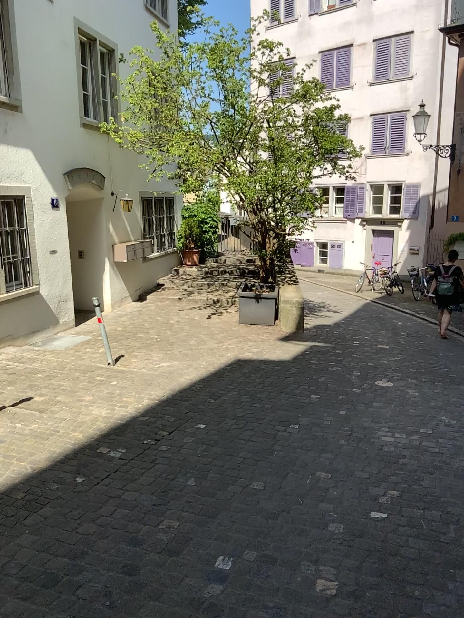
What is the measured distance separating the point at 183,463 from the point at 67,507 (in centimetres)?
85

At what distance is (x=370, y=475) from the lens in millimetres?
3369

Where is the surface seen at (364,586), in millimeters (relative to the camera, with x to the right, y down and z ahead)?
(581, 1233, 2268)

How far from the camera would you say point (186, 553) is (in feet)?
8.24

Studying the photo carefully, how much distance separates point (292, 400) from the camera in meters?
4.95

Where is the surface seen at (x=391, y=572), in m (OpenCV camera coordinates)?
(0.73, 1.22, 2.37)

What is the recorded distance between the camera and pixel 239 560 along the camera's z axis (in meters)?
2.45

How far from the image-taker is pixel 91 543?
8.50ft

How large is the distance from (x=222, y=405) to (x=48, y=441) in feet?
5.23

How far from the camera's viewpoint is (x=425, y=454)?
3719mm

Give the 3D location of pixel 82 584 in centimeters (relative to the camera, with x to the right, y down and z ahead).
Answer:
(-67, 122, 227)

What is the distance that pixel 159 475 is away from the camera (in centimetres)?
335

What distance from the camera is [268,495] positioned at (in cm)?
309

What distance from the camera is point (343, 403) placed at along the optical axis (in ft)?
16.0

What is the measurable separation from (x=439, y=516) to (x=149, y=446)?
2.02 m
